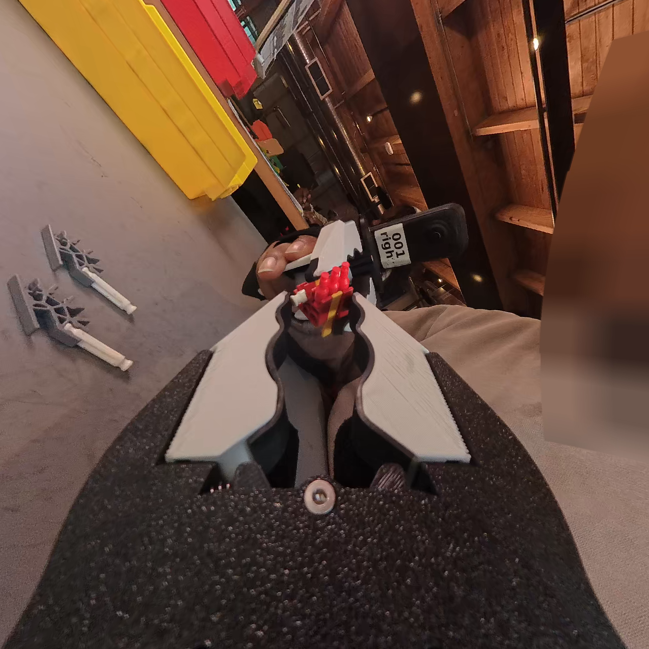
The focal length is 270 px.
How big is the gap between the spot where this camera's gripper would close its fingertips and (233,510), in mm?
115

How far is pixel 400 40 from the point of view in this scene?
3.226m

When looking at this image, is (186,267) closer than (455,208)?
No

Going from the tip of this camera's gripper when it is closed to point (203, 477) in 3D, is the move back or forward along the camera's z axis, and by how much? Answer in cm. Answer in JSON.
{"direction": "back", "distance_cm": 9.4}

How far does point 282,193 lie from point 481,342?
54.3 centimetres

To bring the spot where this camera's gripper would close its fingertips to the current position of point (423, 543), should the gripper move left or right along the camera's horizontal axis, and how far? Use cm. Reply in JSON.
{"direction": "right", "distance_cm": 1.7}

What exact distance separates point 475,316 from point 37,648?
453 mm

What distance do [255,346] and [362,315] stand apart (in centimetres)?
4.7

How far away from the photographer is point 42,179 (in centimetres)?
17.2

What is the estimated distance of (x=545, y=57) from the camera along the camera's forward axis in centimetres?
219.0

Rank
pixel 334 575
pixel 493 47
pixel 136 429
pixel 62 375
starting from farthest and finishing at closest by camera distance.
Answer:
pixel 493 47 > pixel 62 375 > pixel 136 429 > pixel 334 575

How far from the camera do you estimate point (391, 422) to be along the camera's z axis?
0.071 metres

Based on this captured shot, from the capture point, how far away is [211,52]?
539mm

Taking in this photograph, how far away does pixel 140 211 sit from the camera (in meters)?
0.254

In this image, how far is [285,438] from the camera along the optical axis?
75mm

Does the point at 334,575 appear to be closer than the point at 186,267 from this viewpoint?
Yes

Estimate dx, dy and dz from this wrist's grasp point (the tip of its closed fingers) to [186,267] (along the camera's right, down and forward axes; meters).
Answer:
(-0.137, -0.042, 0.116)

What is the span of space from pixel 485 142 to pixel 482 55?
35.02 inches

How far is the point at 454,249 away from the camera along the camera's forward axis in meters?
0.243

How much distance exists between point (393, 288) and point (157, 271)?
3.011 m

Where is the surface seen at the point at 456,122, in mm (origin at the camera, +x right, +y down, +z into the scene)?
(1678, -2561, 3453)

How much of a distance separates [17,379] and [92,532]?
0.311 feet

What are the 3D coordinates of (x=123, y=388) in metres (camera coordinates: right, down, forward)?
(-0.104, 0.033, 0.141)

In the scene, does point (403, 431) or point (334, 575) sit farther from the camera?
point (403, 431)

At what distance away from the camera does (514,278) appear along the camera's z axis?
4.395 m

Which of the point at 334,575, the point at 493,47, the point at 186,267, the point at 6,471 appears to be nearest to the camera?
the point at 334,575

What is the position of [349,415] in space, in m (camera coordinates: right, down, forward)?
(0.029, 0.109, 0.327)
